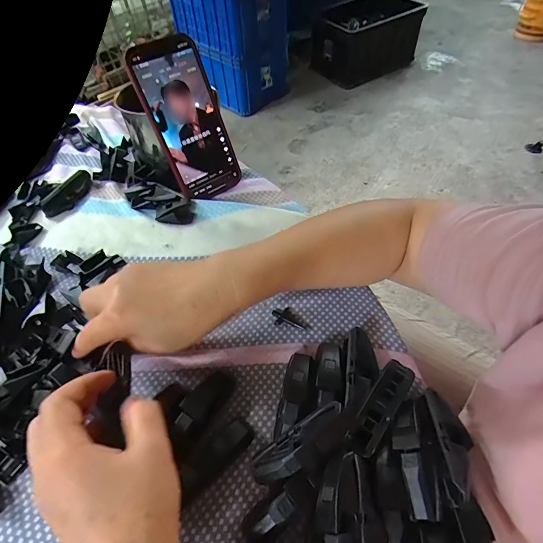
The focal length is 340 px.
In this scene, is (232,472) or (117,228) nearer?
(232,472)

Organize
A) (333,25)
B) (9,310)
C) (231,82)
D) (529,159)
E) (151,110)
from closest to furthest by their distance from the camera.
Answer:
(9,310) → (151,110) → (529,159) → (231,82) → (333,25)

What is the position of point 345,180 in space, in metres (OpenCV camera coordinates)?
(0.364, -0.446, 1.681)

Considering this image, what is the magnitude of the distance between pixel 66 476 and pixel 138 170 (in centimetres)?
33.2

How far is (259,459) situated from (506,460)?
0.514ft

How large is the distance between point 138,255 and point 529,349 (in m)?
0.342

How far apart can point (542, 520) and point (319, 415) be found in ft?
0.447

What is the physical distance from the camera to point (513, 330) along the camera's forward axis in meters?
0.243

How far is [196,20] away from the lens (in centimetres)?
202.3

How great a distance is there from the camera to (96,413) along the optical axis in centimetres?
21.6

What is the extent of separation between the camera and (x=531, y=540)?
0.199 m

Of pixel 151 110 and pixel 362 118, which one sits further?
pixel 362 118

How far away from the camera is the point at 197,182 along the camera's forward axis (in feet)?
1.304

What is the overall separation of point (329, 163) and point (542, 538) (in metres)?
1.736

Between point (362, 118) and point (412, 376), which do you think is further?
point (362, 118)

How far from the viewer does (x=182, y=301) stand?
0.772 ft

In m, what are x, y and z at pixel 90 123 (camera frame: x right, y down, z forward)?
(-0.271, -0.222, 0.511)

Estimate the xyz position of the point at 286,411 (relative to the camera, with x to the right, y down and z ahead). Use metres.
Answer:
(0.011, 0.099, 0.240)

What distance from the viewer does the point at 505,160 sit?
1685 mm

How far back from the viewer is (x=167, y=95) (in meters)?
0.357

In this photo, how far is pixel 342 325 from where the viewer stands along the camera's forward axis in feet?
0.986

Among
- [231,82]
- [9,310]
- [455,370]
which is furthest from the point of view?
[231,82]

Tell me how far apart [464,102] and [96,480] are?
2694 millimetres
